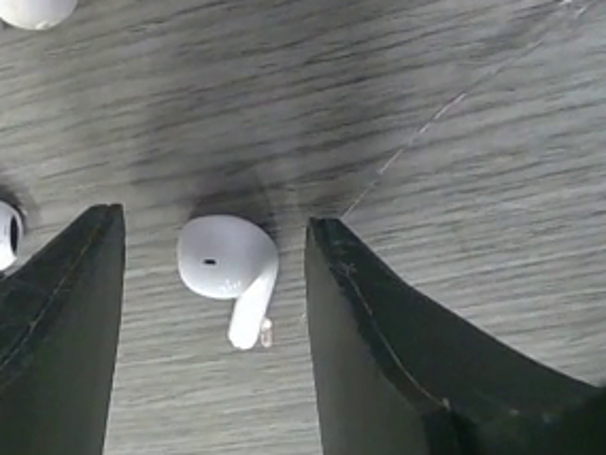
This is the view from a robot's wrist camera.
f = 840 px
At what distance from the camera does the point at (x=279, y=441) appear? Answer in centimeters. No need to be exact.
19cm
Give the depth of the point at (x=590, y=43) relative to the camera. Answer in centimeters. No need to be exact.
13cm
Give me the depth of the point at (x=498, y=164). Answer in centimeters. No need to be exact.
15cm
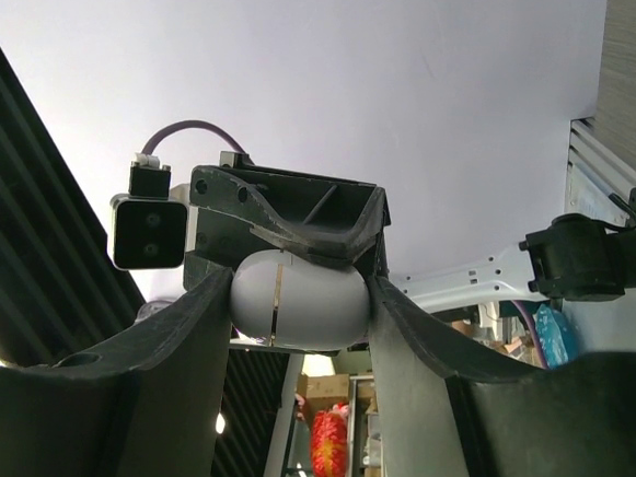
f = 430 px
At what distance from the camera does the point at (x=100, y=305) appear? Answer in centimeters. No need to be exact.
212cm
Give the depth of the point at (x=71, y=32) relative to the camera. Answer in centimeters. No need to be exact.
69cm
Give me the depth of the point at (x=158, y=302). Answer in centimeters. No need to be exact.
97cm
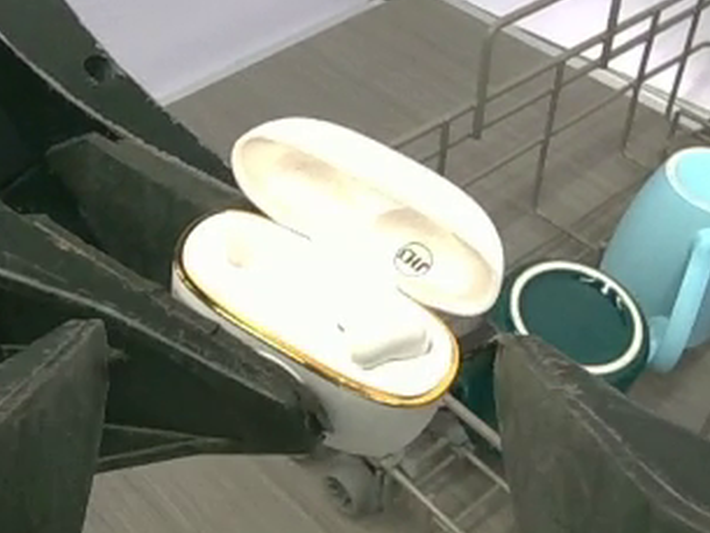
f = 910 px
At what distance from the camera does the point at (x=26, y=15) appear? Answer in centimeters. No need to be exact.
19cm
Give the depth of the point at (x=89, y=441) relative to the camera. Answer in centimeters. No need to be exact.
14cm
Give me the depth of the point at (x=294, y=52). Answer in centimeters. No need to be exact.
84cm
